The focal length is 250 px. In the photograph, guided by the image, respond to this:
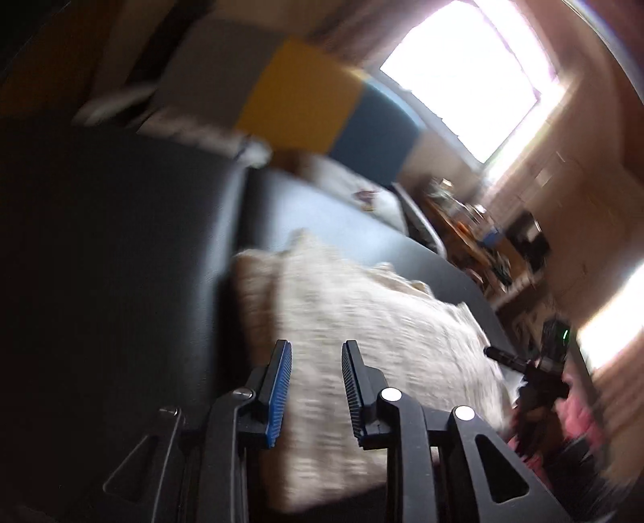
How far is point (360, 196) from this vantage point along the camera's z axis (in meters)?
0.864

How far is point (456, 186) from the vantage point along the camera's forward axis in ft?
4.886

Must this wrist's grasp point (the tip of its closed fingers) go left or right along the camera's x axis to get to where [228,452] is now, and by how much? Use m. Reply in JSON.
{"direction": "left", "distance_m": 0.024}

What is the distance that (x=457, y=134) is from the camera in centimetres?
123.6

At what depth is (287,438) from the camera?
0.398 feet

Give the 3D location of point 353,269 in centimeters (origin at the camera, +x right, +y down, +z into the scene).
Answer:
(4.1, -1.3, 27.9)

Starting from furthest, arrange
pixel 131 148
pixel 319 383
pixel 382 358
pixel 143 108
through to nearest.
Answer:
pixel 143 108 → pixel 131 148 → pixel 382 358 → pixel 319 383

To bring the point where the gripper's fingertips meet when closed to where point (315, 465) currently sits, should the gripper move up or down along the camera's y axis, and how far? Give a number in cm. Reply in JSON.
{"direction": "down", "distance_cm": 7.3}

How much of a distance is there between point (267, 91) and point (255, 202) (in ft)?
2.280

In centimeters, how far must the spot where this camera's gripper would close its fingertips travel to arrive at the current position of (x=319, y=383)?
4.0

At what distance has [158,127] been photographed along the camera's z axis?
0.497 metres

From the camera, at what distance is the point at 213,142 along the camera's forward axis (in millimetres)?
589

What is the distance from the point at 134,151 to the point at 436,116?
154.9cm

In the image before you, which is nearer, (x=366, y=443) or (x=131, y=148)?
(x=366, y=443)

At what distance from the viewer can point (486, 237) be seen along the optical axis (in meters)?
1.629

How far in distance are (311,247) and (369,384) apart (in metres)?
0.193

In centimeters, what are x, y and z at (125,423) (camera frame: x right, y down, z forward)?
(-12.3, 9.2, 10.4)

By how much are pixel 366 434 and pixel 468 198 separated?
2.008 meters

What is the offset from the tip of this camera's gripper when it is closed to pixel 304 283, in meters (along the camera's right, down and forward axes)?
(-0.011, -0.033, 0.085)

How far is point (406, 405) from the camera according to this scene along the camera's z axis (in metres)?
0.071

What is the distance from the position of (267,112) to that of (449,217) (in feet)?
3.772

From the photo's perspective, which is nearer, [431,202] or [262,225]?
[262,225]

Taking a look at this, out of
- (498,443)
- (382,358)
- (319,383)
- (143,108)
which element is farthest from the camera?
(143,108)

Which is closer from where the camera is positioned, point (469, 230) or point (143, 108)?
point (143, 108)

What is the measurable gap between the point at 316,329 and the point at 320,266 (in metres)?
0.081

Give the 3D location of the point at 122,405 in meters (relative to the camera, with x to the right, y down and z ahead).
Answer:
(-0.128, 0.082, 0.110)

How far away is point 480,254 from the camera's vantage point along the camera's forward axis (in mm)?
1255
